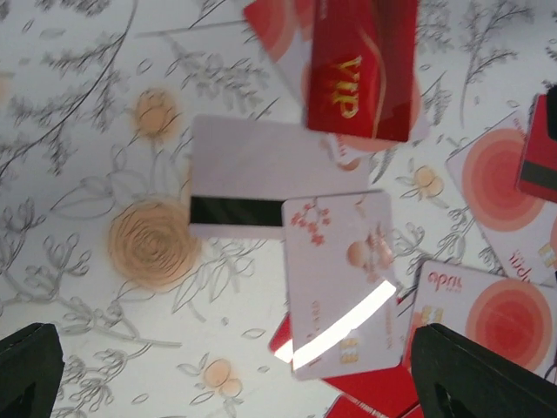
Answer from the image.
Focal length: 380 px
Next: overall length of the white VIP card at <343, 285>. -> 86 mm
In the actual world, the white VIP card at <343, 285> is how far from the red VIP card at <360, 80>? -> 98 mm
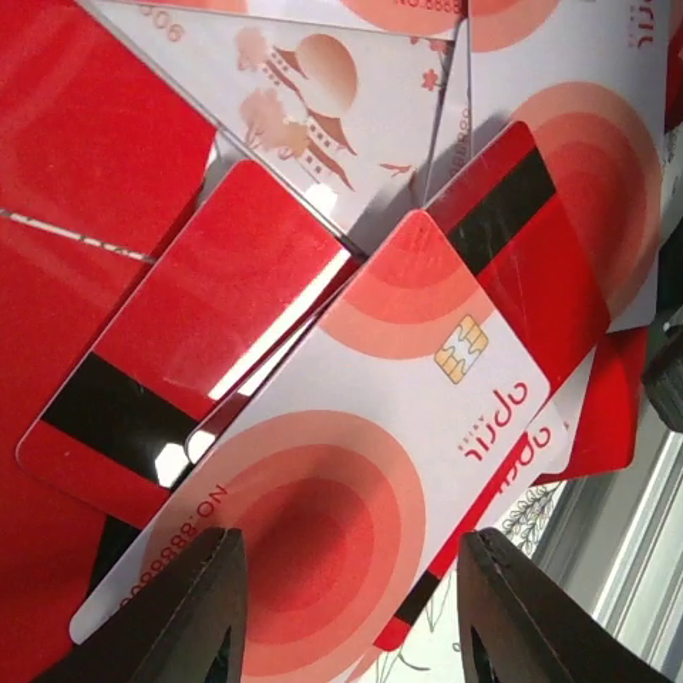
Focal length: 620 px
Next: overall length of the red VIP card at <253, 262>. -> 55 mm
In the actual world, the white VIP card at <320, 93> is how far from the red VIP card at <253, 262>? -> 30 mm
